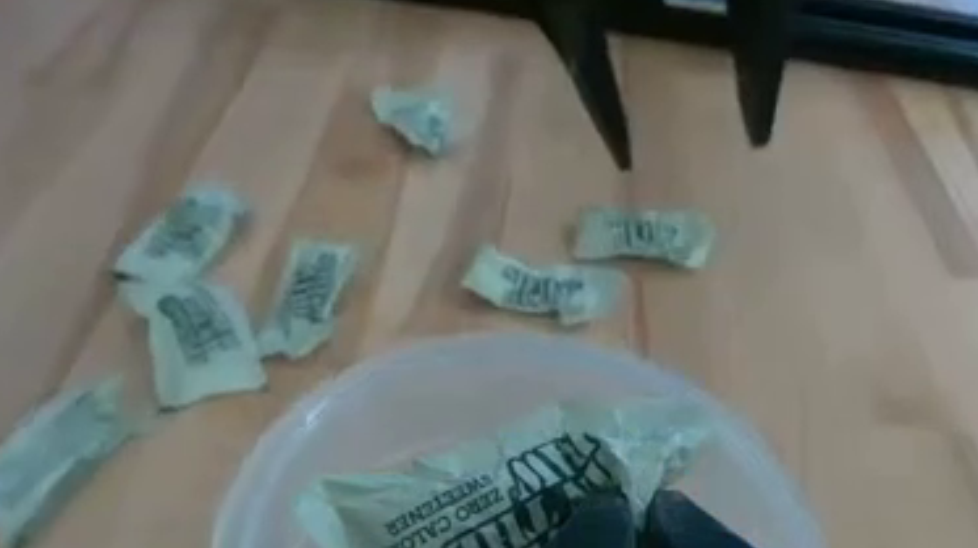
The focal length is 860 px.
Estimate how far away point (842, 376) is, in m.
0.320
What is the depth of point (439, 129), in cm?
39.5
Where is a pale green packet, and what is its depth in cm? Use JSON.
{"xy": [22, 478], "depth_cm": 22.6}
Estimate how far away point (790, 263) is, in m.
0.366
